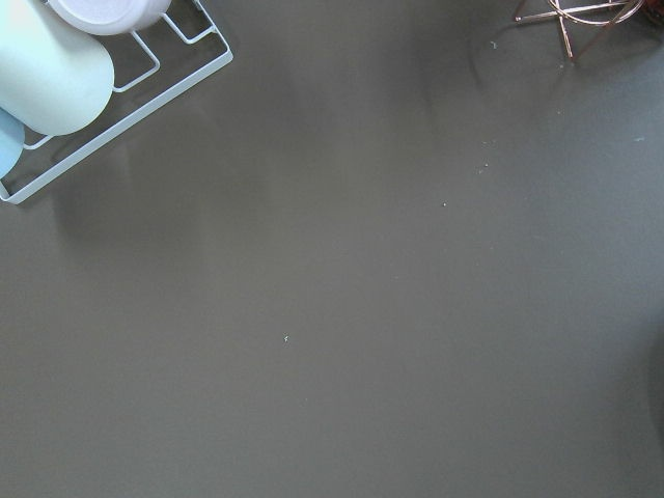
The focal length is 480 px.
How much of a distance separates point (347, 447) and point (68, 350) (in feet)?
0.776

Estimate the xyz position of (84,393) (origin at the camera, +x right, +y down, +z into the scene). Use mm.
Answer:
(-199, 114, 386)

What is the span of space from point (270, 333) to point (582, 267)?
0.842 ft

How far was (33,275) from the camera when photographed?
39.5 cm

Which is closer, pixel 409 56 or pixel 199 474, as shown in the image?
pixel 199 474

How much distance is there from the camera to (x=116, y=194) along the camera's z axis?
0.400 metres

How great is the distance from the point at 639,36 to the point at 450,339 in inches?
11.85

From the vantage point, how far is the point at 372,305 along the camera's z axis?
1.273 feet

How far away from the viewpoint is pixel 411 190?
1.298ft

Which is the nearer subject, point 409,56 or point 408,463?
point 408,463

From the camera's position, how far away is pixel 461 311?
0.386 meters

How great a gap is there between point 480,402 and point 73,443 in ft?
1.066

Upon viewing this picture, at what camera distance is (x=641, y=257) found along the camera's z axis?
0.388 metres

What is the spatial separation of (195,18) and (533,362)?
0.398 m

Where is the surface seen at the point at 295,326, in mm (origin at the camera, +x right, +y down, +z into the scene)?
(-30, 60, 388)

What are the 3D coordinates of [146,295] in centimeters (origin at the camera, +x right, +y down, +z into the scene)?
(-15.1, 3.5, 39.2)

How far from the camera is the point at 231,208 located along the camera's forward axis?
1.303 ft

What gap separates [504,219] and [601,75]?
5.82 inches

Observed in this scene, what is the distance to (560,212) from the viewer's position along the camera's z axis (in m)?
0.392

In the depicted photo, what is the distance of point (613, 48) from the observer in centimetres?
40.3
